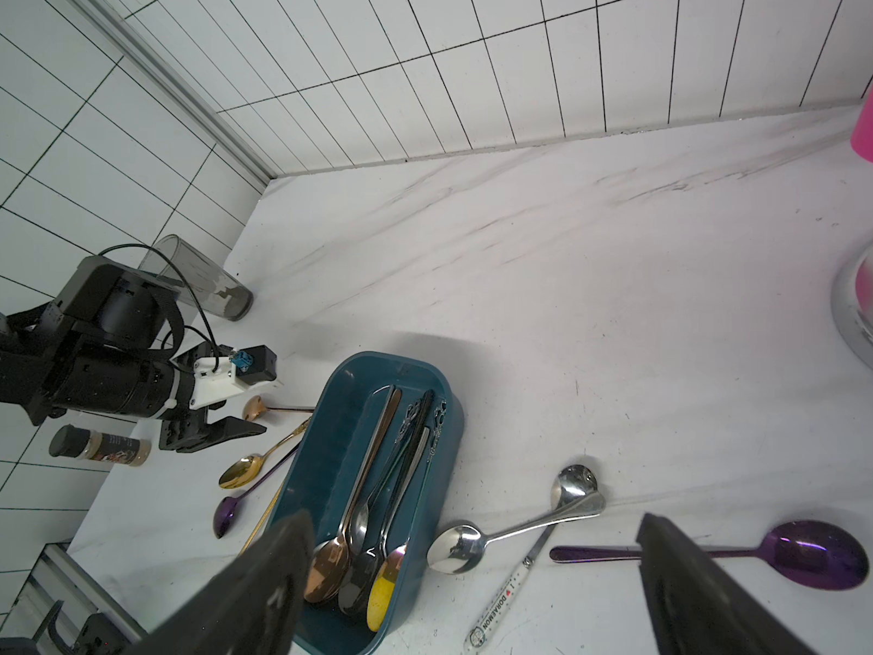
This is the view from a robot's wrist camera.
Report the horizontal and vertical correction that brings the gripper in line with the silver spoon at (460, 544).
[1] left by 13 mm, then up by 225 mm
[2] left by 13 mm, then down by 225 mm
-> [2] left by 13 mm, then down by 225 mm
